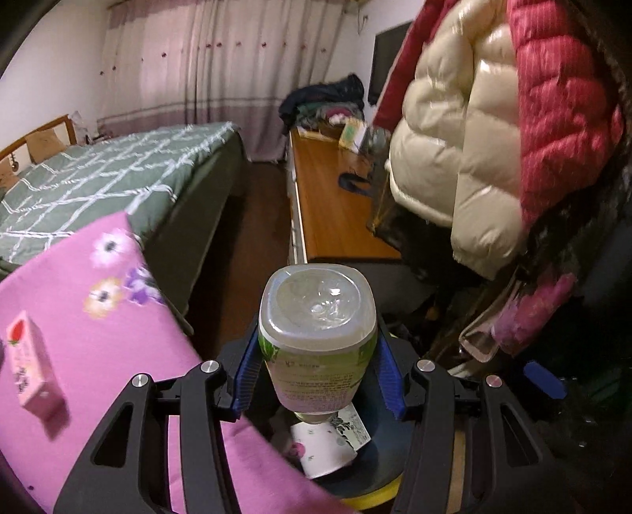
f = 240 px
<question>What's the distance to the surface at <327, 242> from the camera position? Measure in cm. Roughly is fine. Return JSON.</question>
<answer>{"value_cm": 63}</answer>
<question>The surface at <266, 268> and the surface at <476, 148>: which is further from the camera? Return JSON.</question>
<answer>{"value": "surface at <266, 268>"}</answer>
<question>Now find how far the surface at <368, 402> is from the surface at <198, 317>. Measure in cm. Roughly is fine. Return JSON.</question>
<answer>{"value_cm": 96}</answer>
<question>whether the surface at <106, 243> is farther from the viewer than the surface at <368, 402>
Return JSON.</question>
<answer>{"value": false}</answer>
<question>Which would the camera see as farther away: the surface at <198, 317> or the surface at <268, 161>? Return JSON.</question>
<answer>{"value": "surface at <268, 161>"}</answer>
<question>Can you measure the surface at <476, 148> to the surface at <327, 242>? Measure in cm. Roughly is fine. Return JSON.</question>
<answer>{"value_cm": 45}</answer>
